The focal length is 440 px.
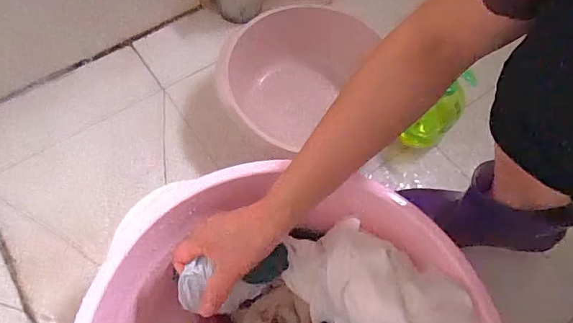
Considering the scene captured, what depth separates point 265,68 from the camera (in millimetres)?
698

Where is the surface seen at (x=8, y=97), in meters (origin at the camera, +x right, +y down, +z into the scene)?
(-0.443, -0.101, 0.671)

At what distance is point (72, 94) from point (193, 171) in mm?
226

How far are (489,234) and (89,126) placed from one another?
0.585 metres

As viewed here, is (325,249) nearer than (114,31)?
Yes

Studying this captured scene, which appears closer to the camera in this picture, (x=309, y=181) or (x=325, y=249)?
(x=309, y=181)

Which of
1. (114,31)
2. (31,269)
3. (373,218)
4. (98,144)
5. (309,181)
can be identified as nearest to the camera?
(309,181)

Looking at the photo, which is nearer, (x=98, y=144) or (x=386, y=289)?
(x=386, y=289)

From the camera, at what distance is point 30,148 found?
63.2cm

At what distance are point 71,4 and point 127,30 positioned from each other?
0.104 meters

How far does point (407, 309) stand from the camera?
41.6cm

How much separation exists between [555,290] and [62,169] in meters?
0.705

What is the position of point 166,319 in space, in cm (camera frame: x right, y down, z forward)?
(-14.7, 19.2, 54.6)

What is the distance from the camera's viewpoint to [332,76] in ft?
2.482

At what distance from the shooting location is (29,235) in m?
0.587

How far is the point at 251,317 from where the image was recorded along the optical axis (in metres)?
0.514

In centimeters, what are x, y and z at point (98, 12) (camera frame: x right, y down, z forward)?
(-31.1, -24.6, 69.9)

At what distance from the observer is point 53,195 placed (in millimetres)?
615

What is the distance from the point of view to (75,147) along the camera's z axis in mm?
647

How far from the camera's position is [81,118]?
2.166ft

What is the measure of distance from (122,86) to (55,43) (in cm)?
13.2

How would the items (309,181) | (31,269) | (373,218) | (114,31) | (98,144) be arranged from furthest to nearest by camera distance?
(114,31) > (98,144) > (31,269) > (373,218) > (309,181)

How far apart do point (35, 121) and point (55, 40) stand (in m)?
0.140
